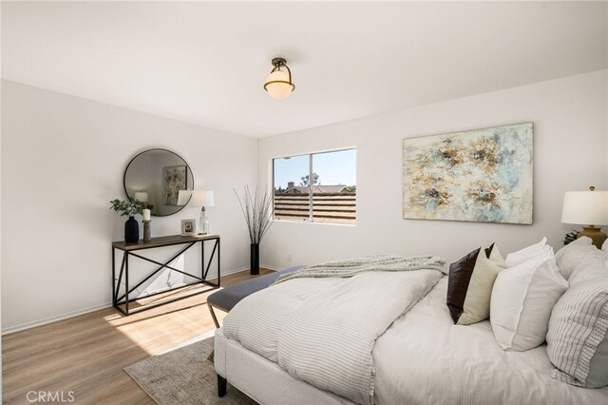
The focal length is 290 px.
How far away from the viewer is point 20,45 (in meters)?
2.14

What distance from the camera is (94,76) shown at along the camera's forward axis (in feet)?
8.70

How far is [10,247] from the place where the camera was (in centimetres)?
278

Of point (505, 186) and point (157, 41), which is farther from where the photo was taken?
point (505, 186)

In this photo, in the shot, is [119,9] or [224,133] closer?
[119,9]

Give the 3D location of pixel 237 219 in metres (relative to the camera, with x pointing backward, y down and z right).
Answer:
(-4.98, 0.29, -1.16)

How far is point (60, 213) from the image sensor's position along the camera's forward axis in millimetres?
3072

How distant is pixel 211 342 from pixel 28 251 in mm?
2099

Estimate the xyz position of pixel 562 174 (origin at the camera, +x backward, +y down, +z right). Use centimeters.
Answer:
(-273, -27, 246)

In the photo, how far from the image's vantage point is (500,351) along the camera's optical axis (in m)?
1.23

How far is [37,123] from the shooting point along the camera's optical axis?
9.55ft

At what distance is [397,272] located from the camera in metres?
2.19

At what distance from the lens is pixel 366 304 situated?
158cm

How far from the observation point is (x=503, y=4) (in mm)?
1713

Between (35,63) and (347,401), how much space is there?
3401 millimetres

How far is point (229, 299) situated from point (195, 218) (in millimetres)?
2416

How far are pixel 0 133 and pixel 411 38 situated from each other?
3697 millimetres

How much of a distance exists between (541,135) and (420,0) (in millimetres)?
2077

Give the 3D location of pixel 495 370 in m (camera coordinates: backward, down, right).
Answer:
(-1.13, 0.66, 0.75)

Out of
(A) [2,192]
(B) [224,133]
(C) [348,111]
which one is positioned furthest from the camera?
(B) [224,133]

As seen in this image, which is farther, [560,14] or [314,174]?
[314,174]

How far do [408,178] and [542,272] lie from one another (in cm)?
239

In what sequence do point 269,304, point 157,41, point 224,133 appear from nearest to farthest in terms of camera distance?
point 269,304
point 157,41
point 224,133
